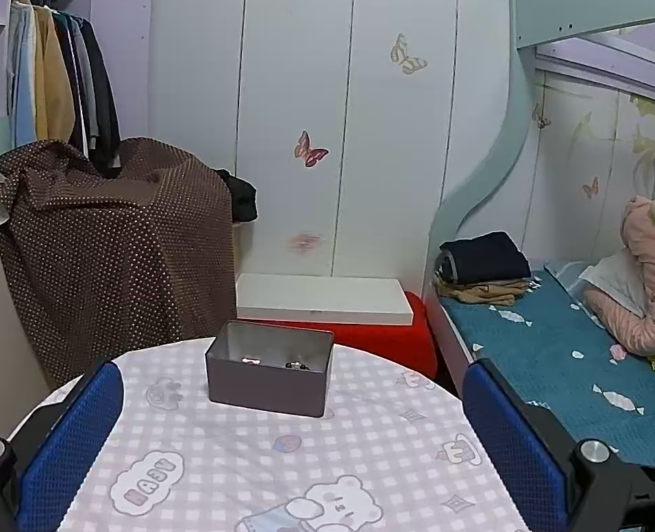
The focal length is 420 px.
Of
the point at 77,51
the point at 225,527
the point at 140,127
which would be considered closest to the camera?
the point at 225,527

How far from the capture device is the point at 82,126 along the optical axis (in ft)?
3.79

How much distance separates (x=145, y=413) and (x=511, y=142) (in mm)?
1546

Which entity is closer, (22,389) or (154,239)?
(154,239)

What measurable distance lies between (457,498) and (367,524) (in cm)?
9.7

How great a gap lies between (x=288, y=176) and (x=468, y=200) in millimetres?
704

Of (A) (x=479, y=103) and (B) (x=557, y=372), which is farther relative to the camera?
(A) (x=479, y=103)

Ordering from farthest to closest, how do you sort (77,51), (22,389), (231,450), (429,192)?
(429,192) > (77,51) > (22,389) > (231,450)

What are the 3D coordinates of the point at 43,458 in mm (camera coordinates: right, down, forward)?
(-55, 40, 64)

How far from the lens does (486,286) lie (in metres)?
1.41

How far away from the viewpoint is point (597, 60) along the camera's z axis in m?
1.33

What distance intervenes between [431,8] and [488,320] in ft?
3.72

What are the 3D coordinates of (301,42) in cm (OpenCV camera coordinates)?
(-8.4, -80.7, 138.2)

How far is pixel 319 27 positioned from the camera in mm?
1362

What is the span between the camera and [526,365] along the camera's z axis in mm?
1071

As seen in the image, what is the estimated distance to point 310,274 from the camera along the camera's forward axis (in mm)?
1706

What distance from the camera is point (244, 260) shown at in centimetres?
168.2

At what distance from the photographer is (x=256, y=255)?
167.5cm

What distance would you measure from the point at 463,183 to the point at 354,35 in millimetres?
697

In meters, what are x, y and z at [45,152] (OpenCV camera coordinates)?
(-0.793, -0.316, 0.974)

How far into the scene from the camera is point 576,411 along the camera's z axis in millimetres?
877

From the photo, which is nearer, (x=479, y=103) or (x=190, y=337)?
(x=190, y=337)

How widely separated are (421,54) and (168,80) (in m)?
0.96
